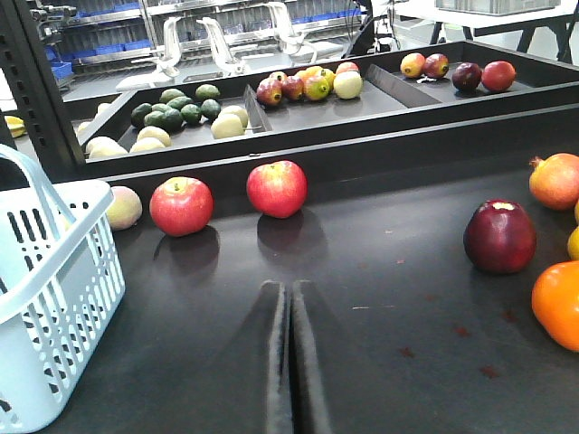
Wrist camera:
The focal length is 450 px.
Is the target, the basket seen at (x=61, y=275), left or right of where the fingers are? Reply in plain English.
It's left for the basket seen at (x=61, y=275).
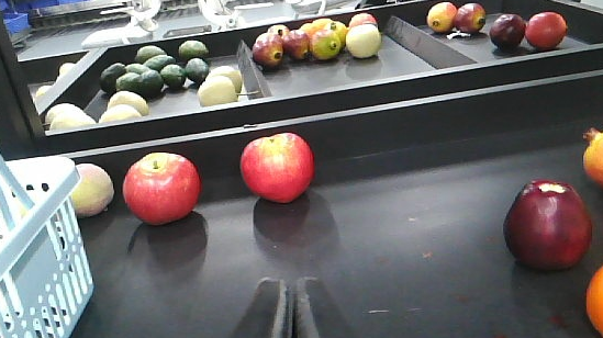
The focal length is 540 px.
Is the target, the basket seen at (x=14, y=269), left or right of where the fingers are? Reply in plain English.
It's left for the basket seen at (x=14, y=269).
